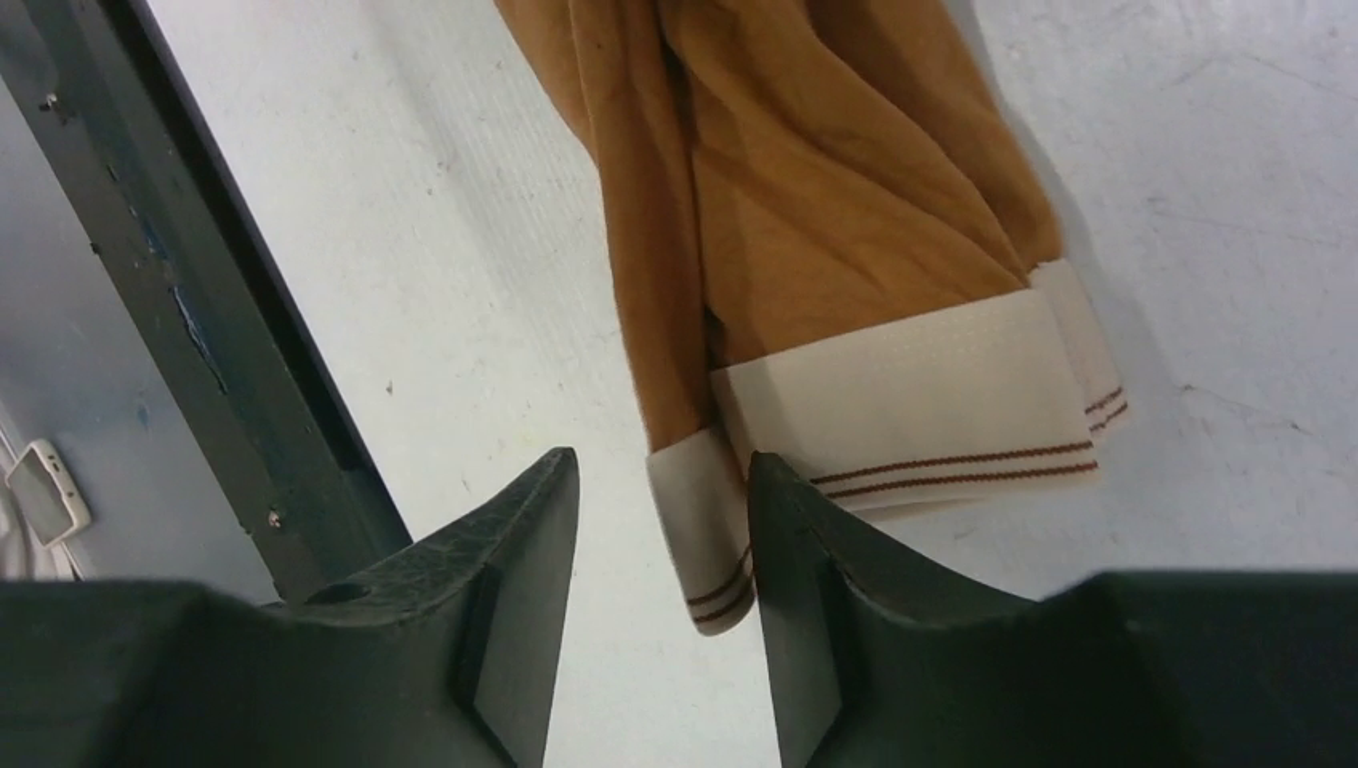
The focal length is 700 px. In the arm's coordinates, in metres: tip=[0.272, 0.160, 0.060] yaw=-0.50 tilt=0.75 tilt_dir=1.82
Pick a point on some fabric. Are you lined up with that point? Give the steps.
Fabric: pixel (860, 327)
Where the gripper would land if lowered vertically: (760, 397)
Gap right in the picture ≈ 0.035 m
Gap up in the picture ≈ 0.033 m
Picture right, in the arm's axes = (cos(yaw), sin(yaw)) = (cos(-0.50), sin(-0.50)) = (0.878, -0.479)
Picture up, in the arm's axes = (-sin(yaw), cos(yaw)) = (0.479, 0.878)
Move = gap right * picture right + gap up * picture up = 0.035 * (0.878, -0.479) + 0.033 * (0.479, 0.878) = (0.047, 0.012) m
Goal = tip + move = (0.272, 0.160) + (0.047, 0.012) = (0.319, 0.172) m
Length of the move = sqrt(0.047^2 + 0.012^2) = 0.049 m
Lined up (within 0.02 m)? 0.049 >= 0.02, so no
